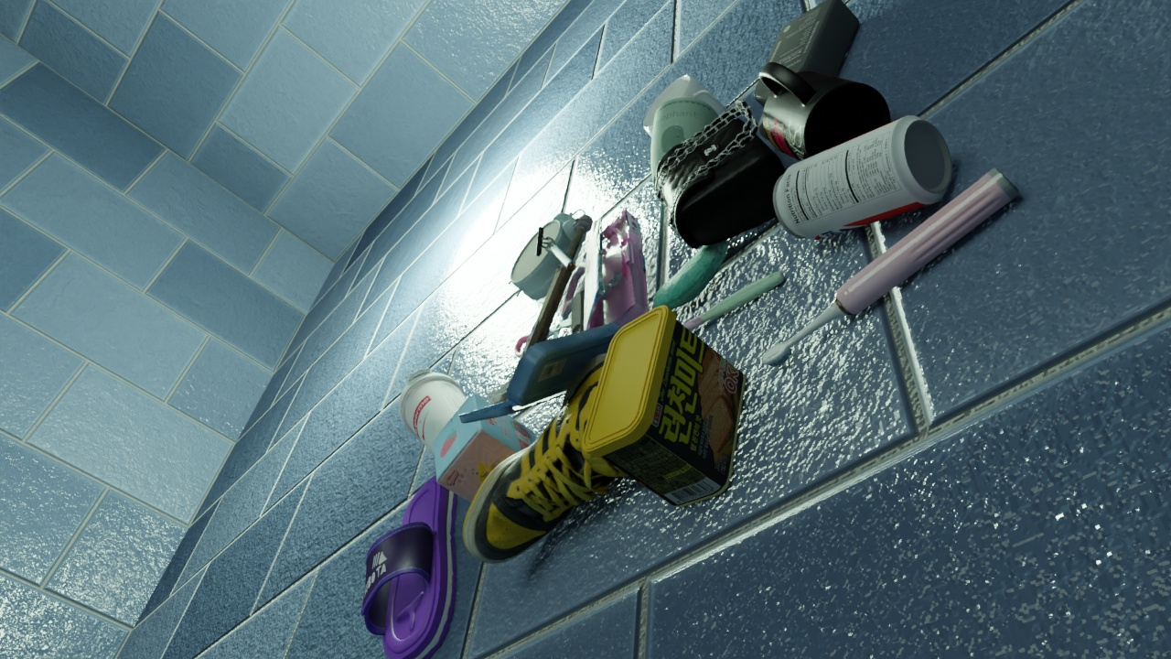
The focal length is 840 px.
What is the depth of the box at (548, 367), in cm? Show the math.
Opposite edges: (460, 420), (619, 325)
Physical size across the view ~ 18.6 cm
Size in the image = sqrt((619 - 460)**2 + (420 - 325)**2) = 185 px
Depth = focal length * physical size / size in the image = 840 * 18.6 / 185 = 84.5 cm
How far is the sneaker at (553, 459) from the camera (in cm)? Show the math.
Opposite edges: (601, 360), (474, 556)
Physical size across the view ~ 21.3 cm
Size in the image = sqrt((601 - 474)**2 + (556 - 360)**2) = 234 px
Depth = focal length * physical size / size in the image = 840 * 21.3 / 234 = 76.5 cm
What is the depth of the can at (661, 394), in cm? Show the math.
Opposite edges: (669, 309), (670, 504)
Physical size across the view ~ 15.9 cm
Size in the image = sqrt((670 - 669)**2 + (504 - 309)**2) = 195 px
Depth = focal length * physical size / size in the image = 840 * 15.9 / 195 = 68.5 cm
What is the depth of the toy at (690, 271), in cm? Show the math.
Opposite edges: (660, 305), (725, 241)
Physical size across the view ~ 9.6 cm
Size in the image = sqrt((725 - 660)**2 + (305 - 241)**2) = 91 px
Depth = focal length * physical size / size in the image = 840 * 9.6 / 91 = 88.6 cm
